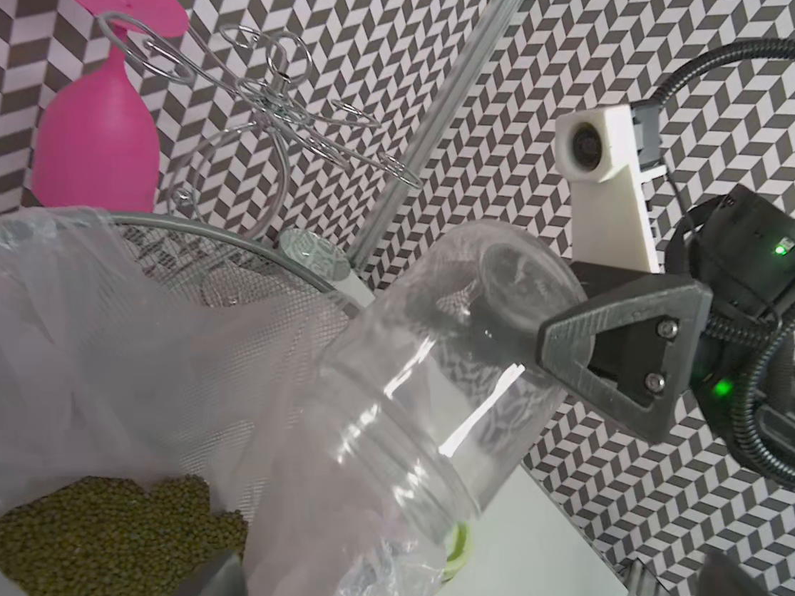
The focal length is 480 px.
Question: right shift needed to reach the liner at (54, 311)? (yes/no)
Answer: no

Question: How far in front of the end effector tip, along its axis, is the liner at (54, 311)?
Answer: Approximately 15.8 cm.

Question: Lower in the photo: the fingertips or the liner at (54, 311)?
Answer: The fingertips.

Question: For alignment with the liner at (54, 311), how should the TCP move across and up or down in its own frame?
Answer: 20.6 cm to the left, 3.4 cm down.

